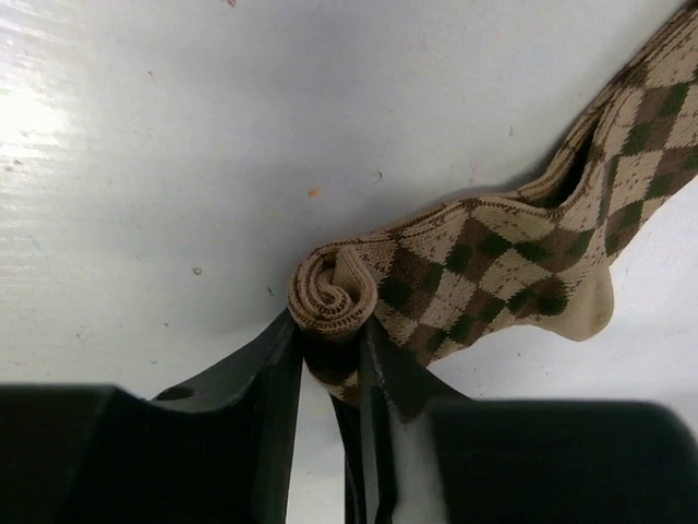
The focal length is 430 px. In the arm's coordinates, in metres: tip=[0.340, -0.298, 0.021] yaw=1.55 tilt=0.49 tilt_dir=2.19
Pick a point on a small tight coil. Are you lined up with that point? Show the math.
Small tight coil: at (333, 294)
Spot straight below the gripper: (330, 315)
Gap right in the picture ≈ -0.002 m
Gap up in the picture ≈ 0.017 m
Picture right, in the arm's axes = (cos(yaw), sin(yaw)) = (cos(1.55), sin(1.55)) = (0.021, 1.000)
Picture up, in the arm's axes = (-sin(yaw), cos(yaw)) = (-1.000, 0.021)
Move = gap right × picture right + gap up × picture up = -0.002 × (0.021, 1.000) + 0.017 × (-1.000, 0.021) = (-0.017, -0.002) m
New position = tip + move = (0.340, -0.298) + (-0.017, -0.002) = (0.323, -0.300) m
Distance to move = √((-0.017)² + (-0.002)²) = 0.017 m
Lined up (within 0.02 m)? 0.017 < 0.02, so yes
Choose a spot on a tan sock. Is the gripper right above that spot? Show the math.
Tan sock: at (491, 240)
Spot straight below the gripper: (330, 315)
Gap right in the picture ≈ 0.064 m
Gap up in the picture ≈ 0.016 m
Picture right, in the arm's axes = (cos(yaw), sin(yaw)) = (cos(1.55), sin(1.55)) = (0.021, 1.000)
Picture up, in the arm's axes = (-sin(yaw), cos(yaw)) = (-1.000, 0.021)
Move = gap right × picture right + gap up × picture up = 0.064 × (0.021, 1.000) + 0.016 × (-1.000, 0.021) = (-0.015, 0.064) m
New position = tip + move = (0.340, -0.298) + (-0.015, 0.064) = (0.325, -0.234) m
Distance to move = √((-0.015)² + 0.064²) = 0.066 m
Lined up (within 0.02 m)? 0.066 ≥ 0.02, so no
